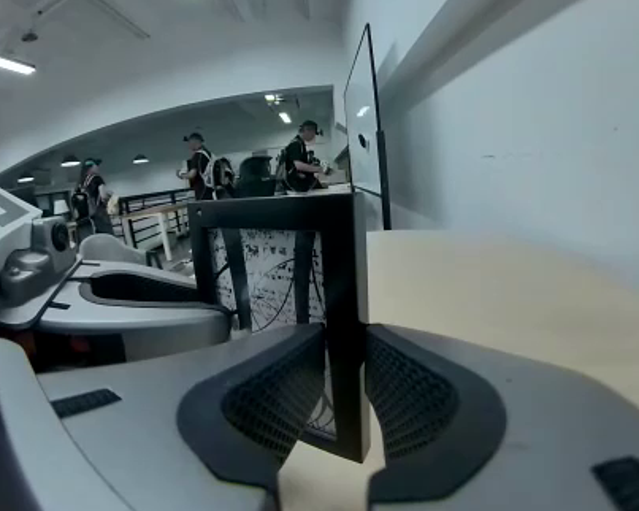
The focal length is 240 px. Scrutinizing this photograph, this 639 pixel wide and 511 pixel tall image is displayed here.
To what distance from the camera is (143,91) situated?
8.206 feet

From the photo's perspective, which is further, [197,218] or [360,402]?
[197,218]

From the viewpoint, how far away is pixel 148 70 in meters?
2.389

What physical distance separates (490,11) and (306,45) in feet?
9.154

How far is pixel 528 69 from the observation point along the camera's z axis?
35.7 cm

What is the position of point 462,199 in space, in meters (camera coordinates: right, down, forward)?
(0.619, -0.227, 0.906)

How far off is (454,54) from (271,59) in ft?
8.716

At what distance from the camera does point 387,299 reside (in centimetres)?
43.3

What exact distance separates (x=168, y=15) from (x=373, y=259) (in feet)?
12.762

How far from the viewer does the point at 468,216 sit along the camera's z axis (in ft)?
2.893

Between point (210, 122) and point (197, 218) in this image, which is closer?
point (197, 218)

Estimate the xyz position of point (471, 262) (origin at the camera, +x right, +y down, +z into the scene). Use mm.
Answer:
(348, 29, 492)

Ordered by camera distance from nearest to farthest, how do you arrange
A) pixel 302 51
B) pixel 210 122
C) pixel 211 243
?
pixel 211 243
pixel 302 51
pixel 210 122

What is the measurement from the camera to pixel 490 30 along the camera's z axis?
16.32 inches

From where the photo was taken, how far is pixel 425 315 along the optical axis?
361 mm

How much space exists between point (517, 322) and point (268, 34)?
360.2 cm

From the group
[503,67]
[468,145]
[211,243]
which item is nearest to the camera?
[211,243]

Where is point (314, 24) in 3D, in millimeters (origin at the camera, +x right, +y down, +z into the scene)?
(-166, -2891, 2183)

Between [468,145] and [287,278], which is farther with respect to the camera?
[468,145]

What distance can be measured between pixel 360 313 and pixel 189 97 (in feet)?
11.906

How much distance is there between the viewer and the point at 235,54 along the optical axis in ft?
7.673

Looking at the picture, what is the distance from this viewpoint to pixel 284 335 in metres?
0.107

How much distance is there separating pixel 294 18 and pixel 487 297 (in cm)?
361.2
